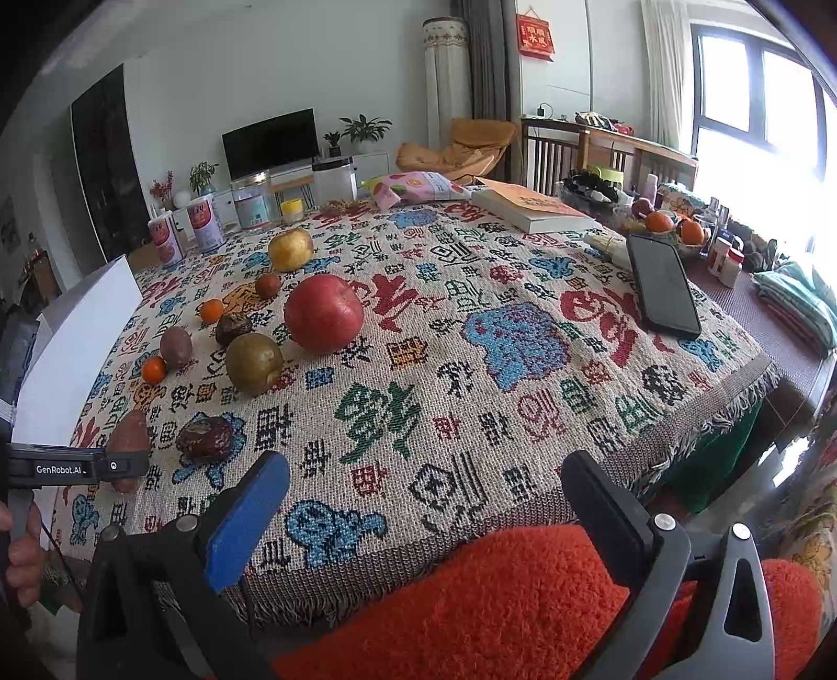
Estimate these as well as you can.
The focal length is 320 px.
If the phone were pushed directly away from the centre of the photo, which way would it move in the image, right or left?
right

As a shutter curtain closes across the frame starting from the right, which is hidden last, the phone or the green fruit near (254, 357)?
the green fruit

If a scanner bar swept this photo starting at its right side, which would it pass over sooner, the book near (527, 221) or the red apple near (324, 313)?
the book

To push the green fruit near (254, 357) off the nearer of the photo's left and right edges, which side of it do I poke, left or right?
right

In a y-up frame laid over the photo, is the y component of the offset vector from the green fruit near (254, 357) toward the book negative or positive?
positive

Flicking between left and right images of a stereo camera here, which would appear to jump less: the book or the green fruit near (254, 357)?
the book

